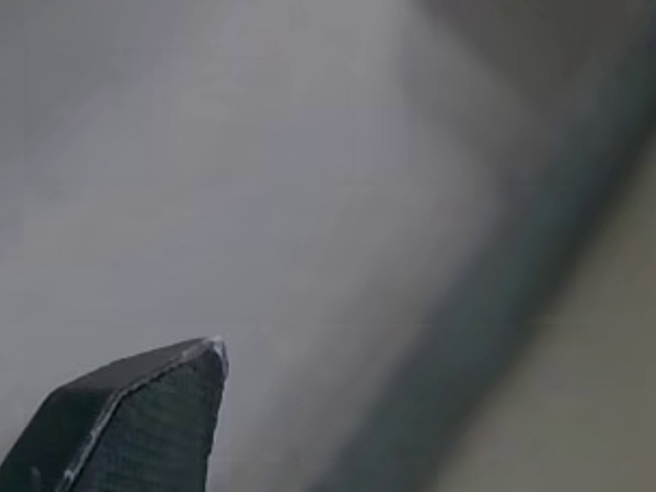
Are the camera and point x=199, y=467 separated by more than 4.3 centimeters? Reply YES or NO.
YES
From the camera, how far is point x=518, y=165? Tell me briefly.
Maybe 16.4 centimeters.
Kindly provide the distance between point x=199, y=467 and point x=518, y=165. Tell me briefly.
Close to 9.5 centimeters.
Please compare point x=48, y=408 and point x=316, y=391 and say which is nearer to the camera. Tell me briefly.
Point x=48, y=408, I think.
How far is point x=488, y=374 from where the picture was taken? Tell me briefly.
Roughly 14.5 centimeters from the viewpoint.
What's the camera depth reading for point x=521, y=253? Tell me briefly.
Around 15.6 centimeters.
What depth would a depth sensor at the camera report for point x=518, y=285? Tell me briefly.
Roughly 15.3 centimeters.
